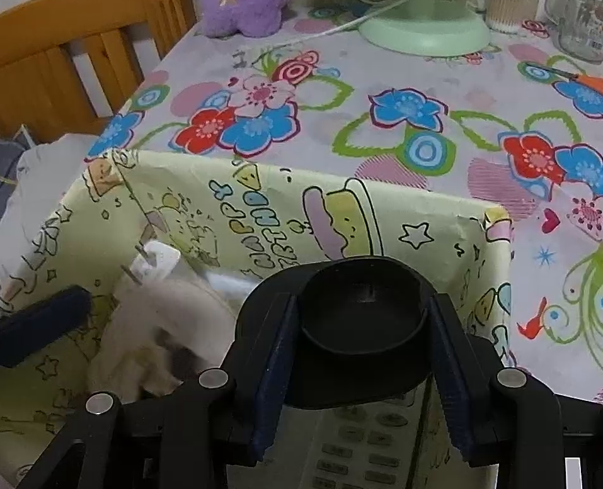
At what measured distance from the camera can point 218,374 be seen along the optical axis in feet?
0.276

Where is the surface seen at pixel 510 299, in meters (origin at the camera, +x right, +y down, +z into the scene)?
(0.064, 0.018, 0.108)

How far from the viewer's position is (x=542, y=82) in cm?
33.5

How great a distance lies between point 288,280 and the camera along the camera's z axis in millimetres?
137

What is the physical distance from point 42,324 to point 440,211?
6.45 inches

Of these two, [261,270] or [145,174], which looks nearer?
[145,174]

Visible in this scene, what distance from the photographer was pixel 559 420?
0.189ft

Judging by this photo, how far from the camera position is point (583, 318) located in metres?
0.187

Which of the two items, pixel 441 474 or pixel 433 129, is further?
pixel 433 129

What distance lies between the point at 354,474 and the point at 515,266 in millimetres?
160

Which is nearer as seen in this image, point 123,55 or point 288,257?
point 288,257

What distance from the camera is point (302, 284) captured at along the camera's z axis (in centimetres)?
13.3

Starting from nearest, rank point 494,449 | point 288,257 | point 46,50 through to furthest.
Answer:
point 494,449 < point 288,257 < point 46,50

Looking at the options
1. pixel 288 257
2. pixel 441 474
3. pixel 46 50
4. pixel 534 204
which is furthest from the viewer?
pixel 46 50

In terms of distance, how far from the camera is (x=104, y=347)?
17.7 cm

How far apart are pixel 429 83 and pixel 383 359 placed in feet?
1.074

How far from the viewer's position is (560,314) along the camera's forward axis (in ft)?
0.631

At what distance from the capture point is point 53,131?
0.738m

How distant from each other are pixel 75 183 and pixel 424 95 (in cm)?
30.7

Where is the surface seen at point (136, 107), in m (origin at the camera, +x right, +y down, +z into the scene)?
(-0.190, -0.146, 0.389)

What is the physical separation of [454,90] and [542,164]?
0.124 m

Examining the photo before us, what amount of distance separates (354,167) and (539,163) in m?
0.153

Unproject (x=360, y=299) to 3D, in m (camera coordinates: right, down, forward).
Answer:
(0.019, 0.018, 0.125)
